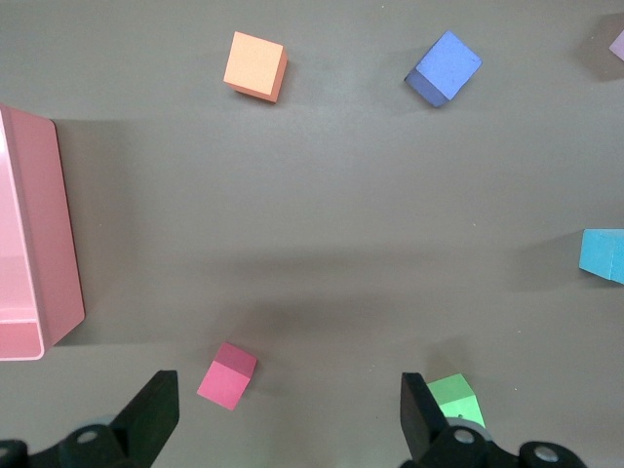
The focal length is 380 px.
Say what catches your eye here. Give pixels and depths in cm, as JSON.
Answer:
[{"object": "pink bin", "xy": [47, 253], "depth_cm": 49.7}]

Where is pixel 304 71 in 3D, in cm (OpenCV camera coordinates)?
(-1.4, -22.7, 51.3)

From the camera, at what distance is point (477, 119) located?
0.525m

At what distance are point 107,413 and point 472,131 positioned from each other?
718 millimetres

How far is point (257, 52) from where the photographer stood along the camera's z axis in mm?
452

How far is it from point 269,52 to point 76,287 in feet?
1.435

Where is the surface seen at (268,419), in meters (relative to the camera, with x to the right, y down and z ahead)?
(-0.076, 0.298, 0.616)

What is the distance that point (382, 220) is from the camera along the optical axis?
55.2 cm

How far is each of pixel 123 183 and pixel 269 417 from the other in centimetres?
43.1

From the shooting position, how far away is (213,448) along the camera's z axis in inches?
24.70

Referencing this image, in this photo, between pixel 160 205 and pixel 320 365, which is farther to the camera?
pixel 320 365

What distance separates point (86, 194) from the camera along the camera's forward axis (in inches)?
21.55

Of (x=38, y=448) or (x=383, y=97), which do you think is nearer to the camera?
(x=383, y=97)

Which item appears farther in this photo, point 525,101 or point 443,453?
point 525,101

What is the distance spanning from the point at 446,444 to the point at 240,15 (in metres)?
0.549

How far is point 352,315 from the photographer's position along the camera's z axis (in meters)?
0.581

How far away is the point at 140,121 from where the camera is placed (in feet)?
1.729

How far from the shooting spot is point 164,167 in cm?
53.9
